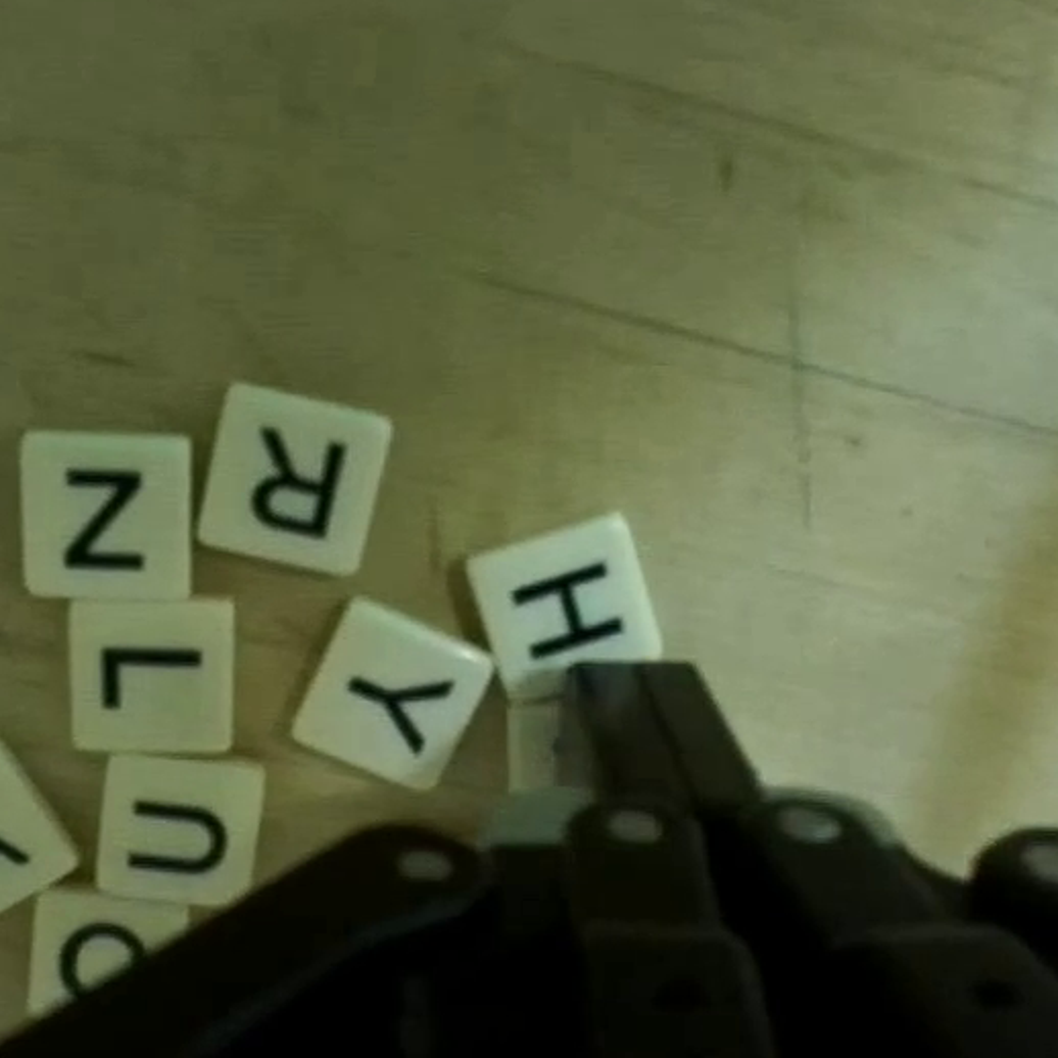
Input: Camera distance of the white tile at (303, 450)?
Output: 0.165m
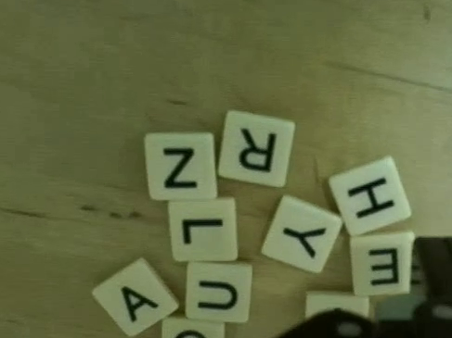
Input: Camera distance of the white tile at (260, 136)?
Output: 0.184m
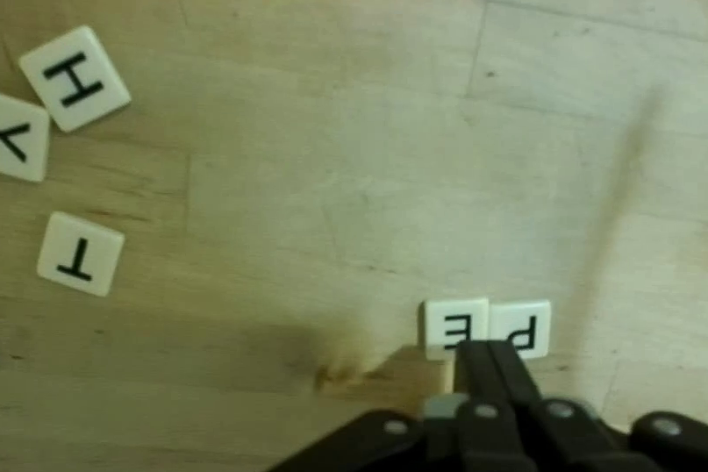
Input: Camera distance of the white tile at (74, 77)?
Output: 0.152m
